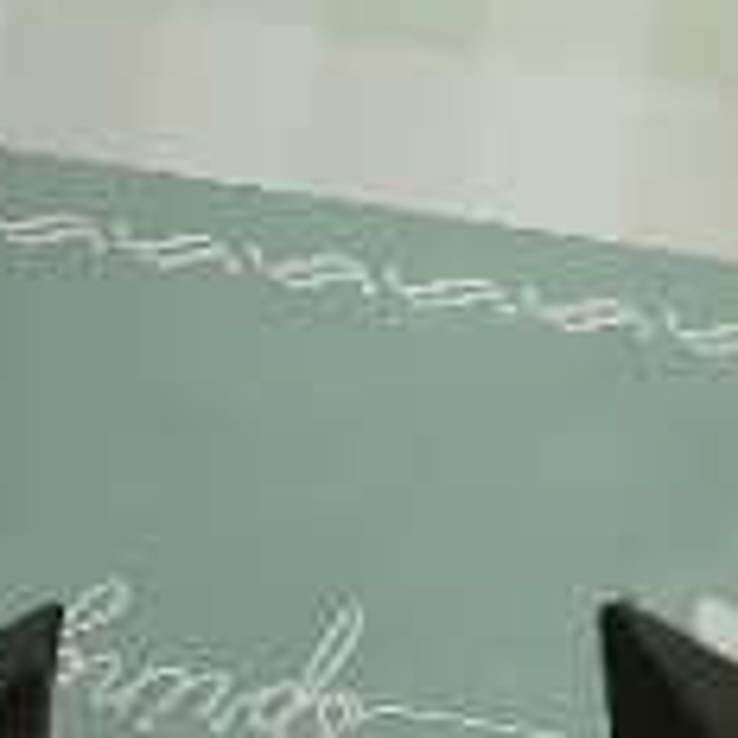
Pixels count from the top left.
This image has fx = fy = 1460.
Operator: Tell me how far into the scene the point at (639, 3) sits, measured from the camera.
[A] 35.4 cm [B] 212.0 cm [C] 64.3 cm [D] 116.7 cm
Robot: A
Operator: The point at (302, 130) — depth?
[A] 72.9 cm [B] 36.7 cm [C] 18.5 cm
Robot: B
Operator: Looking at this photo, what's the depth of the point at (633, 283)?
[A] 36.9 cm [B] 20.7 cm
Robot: A
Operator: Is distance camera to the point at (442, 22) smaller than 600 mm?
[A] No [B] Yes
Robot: B
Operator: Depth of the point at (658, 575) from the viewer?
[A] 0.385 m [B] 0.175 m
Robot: A
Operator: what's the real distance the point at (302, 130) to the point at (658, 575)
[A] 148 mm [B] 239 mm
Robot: A
